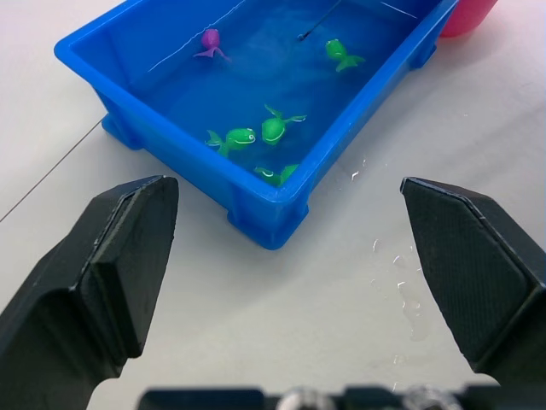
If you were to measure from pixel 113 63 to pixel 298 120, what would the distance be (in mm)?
124

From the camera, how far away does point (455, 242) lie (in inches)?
2.89

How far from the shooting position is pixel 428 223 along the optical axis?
85 mm

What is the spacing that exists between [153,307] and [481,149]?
249 millimetres

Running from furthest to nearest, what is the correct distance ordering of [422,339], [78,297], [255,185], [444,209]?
[422,339]
[255,185]
[444,209]
[78,297]

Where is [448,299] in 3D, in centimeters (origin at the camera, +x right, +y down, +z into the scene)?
(4.1, 2.2, 7.7)

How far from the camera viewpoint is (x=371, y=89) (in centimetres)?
15.8

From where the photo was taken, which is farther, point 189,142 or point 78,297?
point 189,142

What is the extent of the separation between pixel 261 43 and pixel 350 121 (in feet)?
0.55

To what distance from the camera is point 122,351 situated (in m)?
0.07

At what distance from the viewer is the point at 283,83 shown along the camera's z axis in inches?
9.88

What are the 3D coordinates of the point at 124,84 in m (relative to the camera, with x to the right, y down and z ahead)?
(-0.098, -0.079, 0.220)

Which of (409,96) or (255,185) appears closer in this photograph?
(255,185)

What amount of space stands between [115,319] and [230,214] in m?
0.14

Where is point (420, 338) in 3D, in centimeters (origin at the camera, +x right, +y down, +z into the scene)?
(6.8, 6.1, 15.0)

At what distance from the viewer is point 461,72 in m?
0.28

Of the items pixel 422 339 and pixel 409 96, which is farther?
pixel 409 96

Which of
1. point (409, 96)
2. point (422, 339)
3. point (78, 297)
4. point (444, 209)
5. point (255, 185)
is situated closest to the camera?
point (78, 297)

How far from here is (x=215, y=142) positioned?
0.731 ft

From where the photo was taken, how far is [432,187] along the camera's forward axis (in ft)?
0.28

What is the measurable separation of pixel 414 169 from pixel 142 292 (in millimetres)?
206

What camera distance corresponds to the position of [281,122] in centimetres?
22.9

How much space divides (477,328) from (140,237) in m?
0.07
